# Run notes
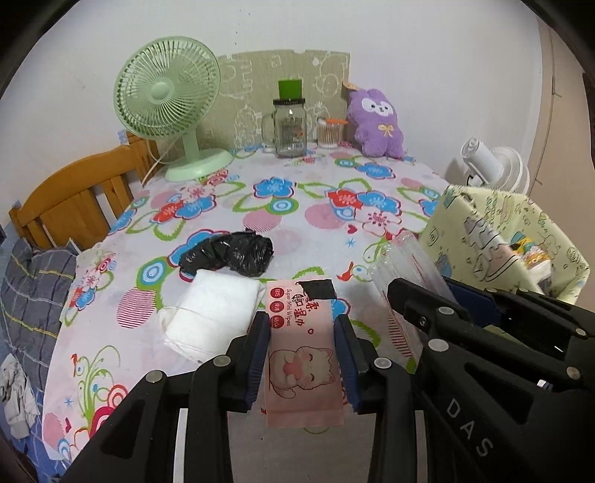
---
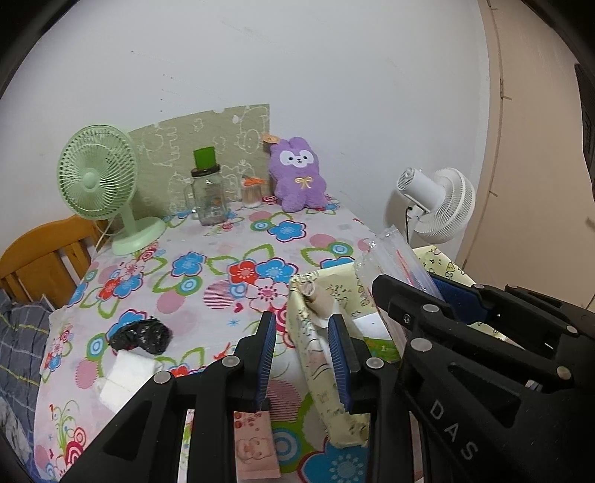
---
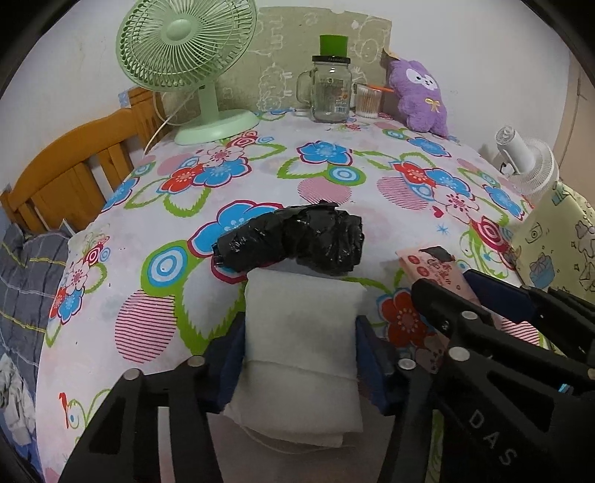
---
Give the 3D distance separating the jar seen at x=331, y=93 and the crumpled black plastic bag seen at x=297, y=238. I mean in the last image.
around 0.355 m
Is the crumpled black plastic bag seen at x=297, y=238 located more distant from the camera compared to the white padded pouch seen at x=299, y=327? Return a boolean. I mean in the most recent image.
true
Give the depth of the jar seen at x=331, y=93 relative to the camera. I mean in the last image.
around 0.334 m
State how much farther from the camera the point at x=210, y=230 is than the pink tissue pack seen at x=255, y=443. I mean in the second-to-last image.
around 0.346 m
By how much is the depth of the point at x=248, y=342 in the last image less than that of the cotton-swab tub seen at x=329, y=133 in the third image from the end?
0.410 m
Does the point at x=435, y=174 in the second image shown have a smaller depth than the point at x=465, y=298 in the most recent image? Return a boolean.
false
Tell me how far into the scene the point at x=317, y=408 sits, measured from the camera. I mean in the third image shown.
around 0.086 m
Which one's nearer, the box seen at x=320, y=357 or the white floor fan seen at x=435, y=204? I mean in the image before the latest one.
the box
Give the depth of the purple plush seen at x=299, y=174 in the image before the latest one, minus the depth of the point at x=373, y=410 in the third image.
0.445 m
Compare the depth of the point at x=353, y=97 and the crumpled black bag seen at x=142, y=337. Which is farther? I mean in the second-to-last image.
the point at x=353, y=97
